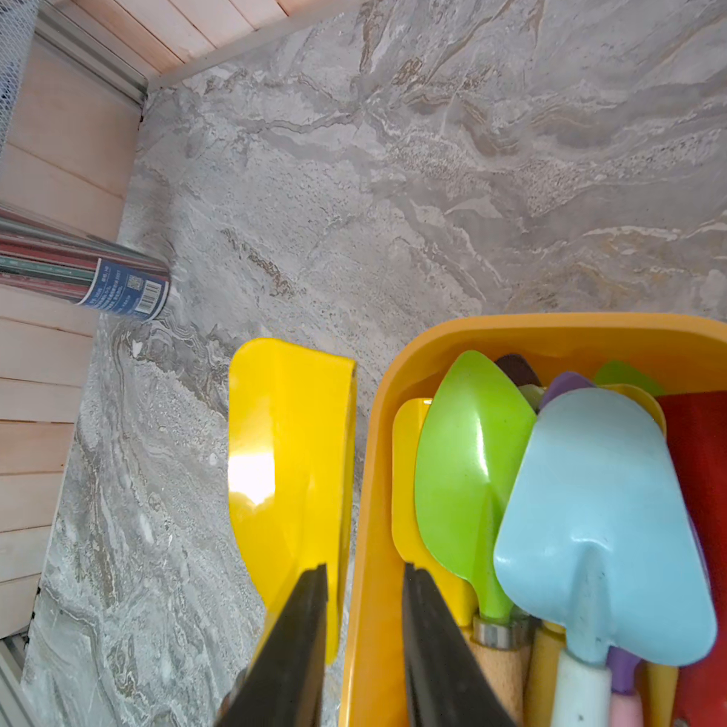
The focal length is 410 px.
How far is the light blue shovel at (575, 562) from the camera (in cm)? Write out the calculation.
Physical size ≈ 7.4 cm
Endpoints: (502, 585), (690, 527)
Size in the image = √((690 − 502)² + (585 − 527)²) = 197 px
Depth = focal length × physical size ÷ size in the image = 410 × 7.4 ÷ 197 = 15.4 cm
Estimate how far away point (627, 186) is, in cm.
21.4
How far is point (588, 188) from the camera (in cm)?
22.4
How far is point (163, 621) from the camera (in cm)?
36.3
